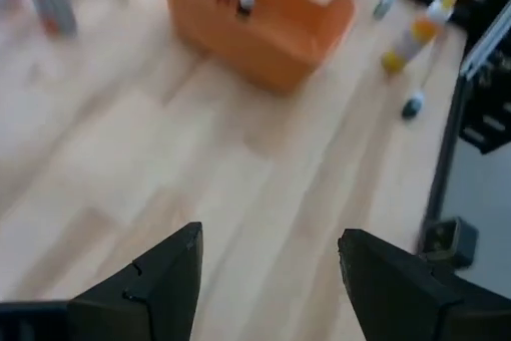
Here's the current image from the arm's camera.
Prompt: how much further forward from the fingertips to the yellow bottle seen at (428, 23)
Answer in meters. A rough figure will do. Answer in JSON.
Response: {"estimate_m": 0.35}

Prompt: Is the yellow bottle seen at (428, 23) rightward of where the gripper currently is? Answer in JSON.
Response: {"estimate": true}

